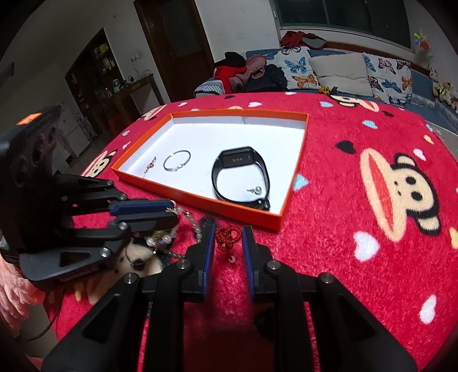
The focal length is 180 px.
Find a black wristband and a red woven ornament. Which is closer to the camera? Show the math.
Black wristband: pixel (240, 156), depth ≈ 21.9 cm
Red woven ornament: pixel (223, 235), depth ≈ 12.6 cm
Comparison: 12.6 < 21.9
Closer to the camera: red woven ornament
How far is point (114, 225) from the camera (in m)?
0.112
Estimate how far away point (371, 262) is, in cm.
11.0
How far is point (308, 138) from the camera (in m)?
0.247
